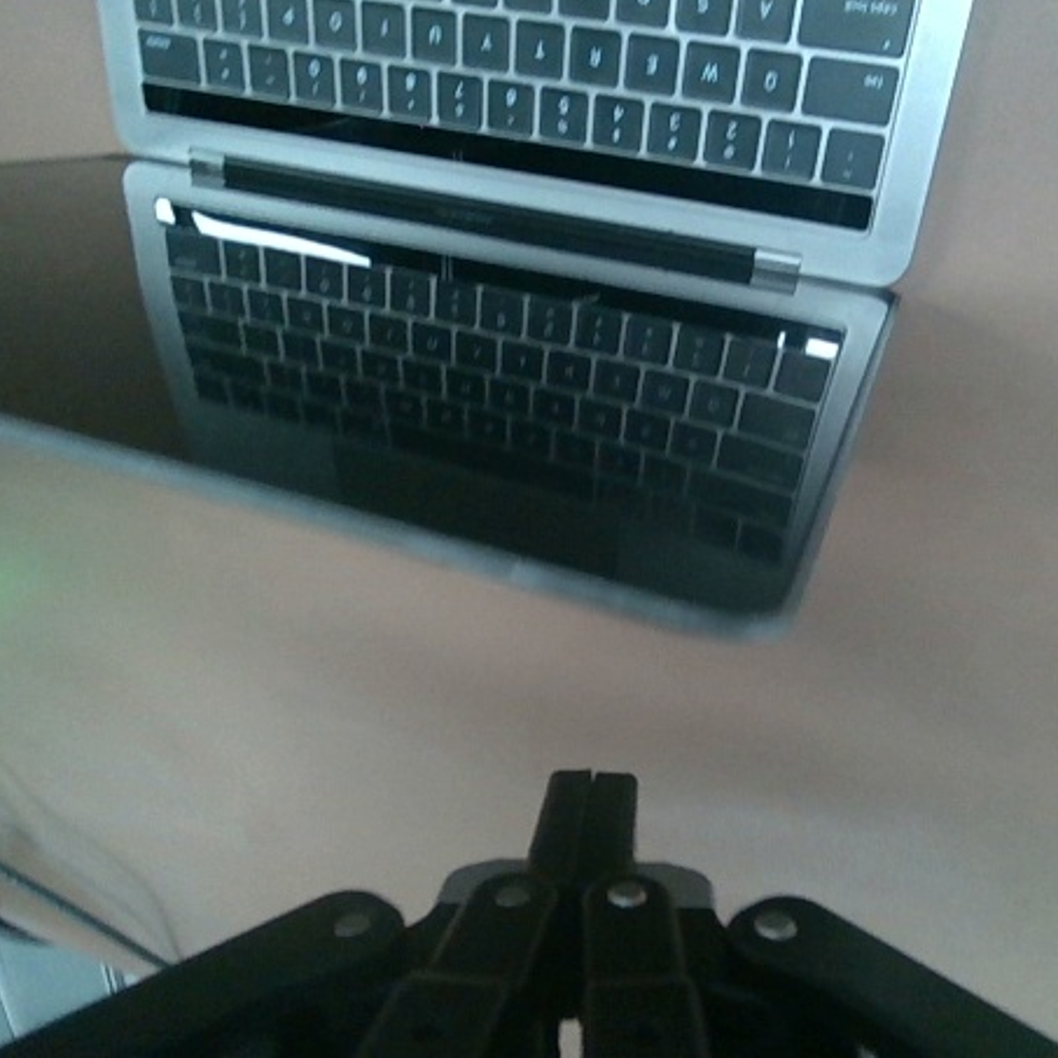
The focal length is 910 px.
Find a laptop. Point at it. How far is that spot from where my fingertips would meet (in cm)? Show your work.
Where the fingertips would meet: pixel (597, 830), depth ≈ 16.4 cm
Laptop: pixel (524, 230), depth ≈ 31.0 cm
Ahead = object depth - fingertip depth = 31.0 - 16.4 = 14.6 cm
Right of the fingertips ≈ -3.5 cm
Down from the fingertips ≈ -15.3 cm
Total distance = sqrt(ahead^2 + right^2 + down^2) = sqrt(14.6^2 + (-3.5)^2 + (-15.3)^2) = 21.4 cm
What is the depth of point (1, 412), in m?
0.227
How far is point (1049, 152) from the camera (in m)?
0.260
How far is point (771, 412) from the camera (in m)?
0.250
